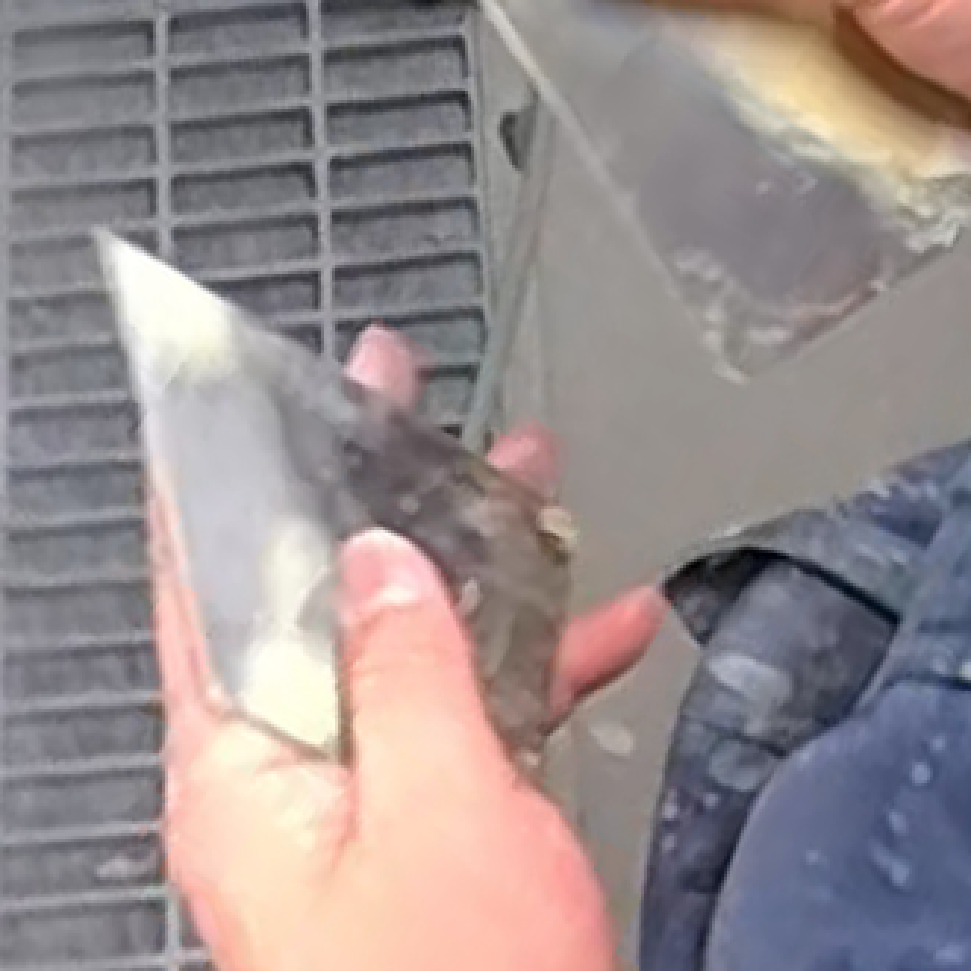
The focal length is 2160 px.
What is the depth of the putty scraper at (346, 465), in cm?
37.1
